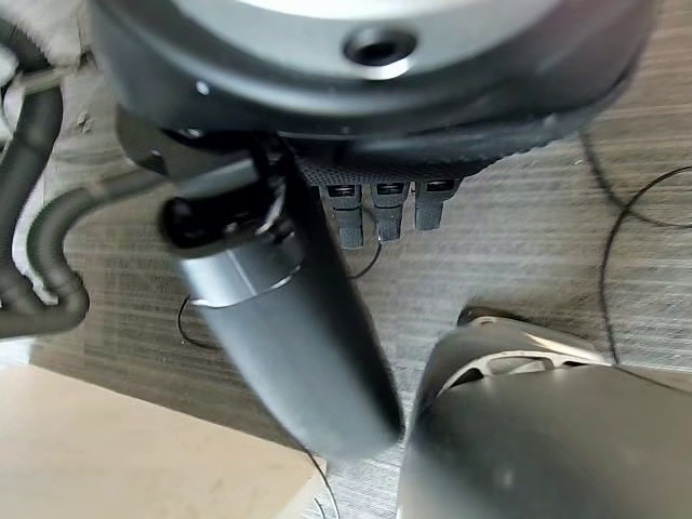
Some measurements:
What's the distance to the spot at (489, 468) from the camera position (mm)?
Approximately 106 millimetres
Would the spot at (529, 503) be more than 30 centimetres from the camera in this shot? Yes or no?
No
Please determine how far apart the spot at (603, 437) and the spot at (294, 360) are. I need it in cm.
Approximately 14.8 centimetres
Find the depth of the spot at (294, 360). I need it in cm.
Approximately 8.2 centimetres
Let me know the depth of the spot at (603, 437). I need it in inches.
Approximately 5.6 inches
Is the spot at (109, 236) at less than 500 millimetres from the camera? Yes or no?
No
